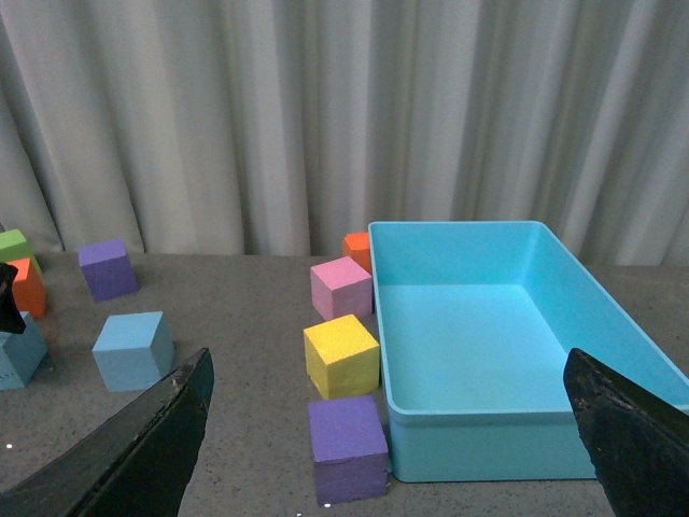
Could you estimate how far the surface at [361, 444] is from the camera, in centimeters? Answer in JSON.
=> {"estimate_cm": 33.9}
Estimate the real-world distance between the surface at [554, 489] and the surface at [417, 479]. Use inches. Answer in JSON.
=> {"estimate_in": 4.7}
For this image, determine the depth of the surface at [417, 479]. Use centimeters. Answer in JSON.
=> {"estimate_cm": 36.5}
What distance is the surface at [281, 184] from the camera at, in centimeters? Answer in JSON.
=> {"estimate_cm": 66.9}
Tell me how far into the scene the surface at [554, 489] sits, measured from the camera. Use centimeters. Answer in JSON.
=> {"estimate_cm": 36.4}
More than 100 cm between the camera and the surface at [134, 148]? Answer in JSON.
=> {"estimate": false}
